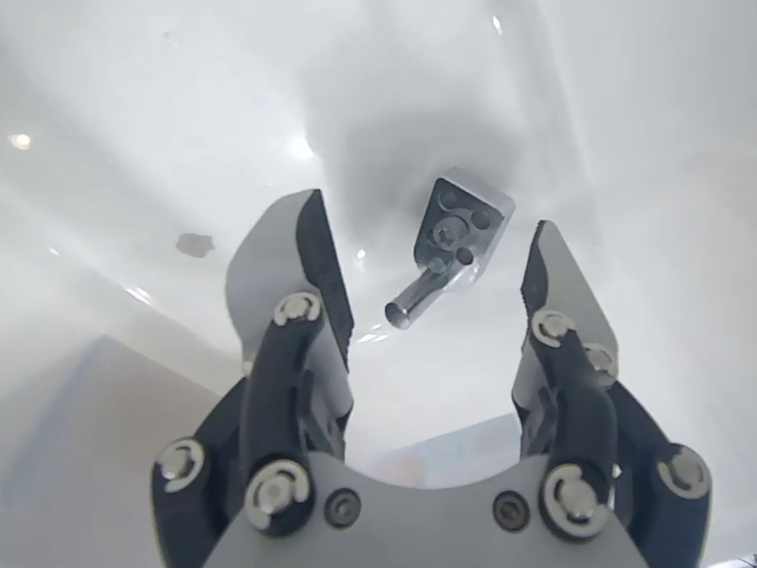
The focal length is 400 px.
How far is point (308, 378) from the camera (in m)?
0.082
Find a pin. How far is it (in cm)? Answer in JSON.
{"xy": [451, 249], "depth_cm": 12.5}
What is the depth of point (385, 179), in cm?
12.4
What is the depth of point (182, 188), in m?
0.122
